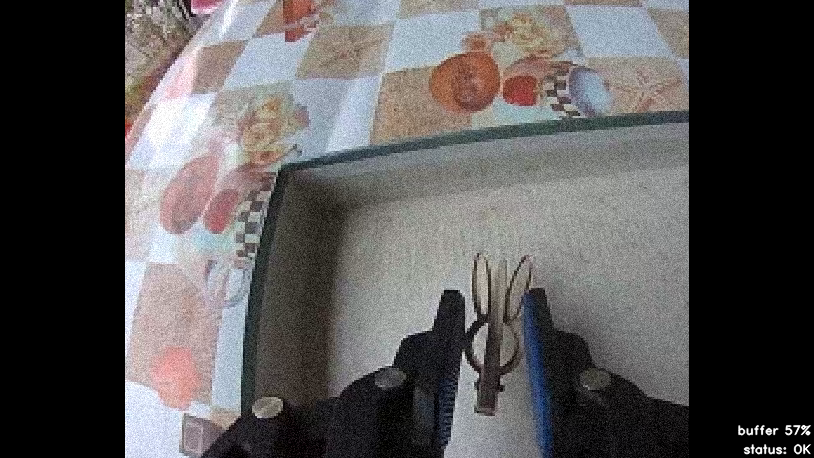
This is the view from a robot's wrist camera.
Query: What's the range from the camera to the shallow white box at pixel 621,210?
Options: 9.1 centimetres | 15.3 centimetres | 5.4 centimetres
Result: 15.3 centimetres
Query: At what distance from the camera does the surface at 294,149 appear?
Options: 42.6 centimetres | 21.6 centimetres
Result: 21.6 centimetres
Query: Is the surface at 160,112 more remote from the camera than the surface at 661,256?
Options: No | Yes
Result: Yes
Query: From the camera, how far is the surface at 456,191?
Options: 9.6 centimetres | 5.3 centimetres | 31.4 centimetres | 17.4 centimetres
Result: 17.4 centimetres
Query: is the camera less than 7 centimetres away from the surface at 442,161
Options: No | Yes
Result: No
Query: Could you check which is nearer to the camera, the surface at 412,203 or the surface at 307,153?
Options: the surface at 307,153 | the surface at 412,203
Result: the surface at 412,203
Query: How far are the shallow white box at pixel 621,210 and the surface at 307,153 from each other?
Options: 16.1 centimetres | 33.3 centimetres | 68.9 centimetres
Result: 16.1 centimetres
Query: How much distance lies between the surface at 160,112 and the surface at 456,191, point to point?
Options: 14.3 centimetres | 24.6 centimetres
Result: 24.6 centimetres
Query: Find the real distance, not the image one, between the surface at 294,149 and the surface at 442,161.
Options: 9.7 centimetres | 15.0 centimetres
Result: 9.7 centimetres
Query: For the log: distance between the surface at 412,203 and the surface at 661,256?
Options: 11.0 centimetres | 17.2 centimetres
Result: 11.0 centimetres
